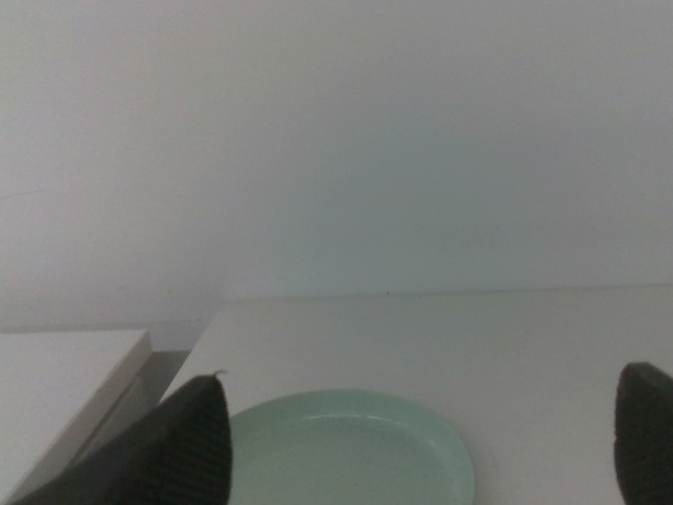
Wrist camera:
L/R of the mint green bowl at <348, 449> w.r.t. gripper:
left
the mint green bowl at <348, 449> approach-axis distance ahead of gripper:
24.5 centimeters
